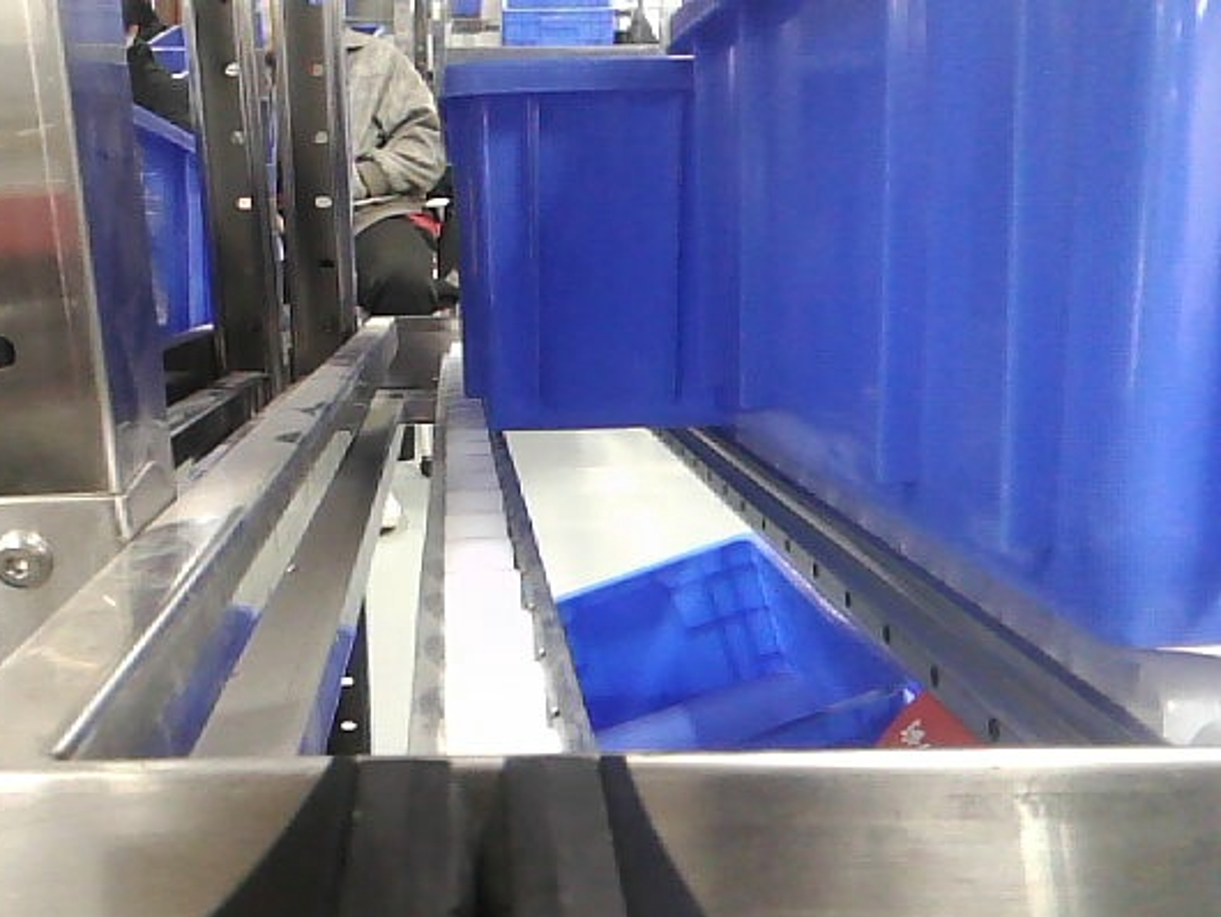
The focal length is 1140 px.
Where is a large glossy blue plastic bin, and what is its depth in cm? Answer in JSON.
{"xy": [588, 298], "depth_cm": 56.0}
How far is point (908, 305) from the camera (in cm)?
30.7
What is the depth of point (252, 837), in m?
0.156
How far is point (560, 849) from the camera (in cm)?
8.6
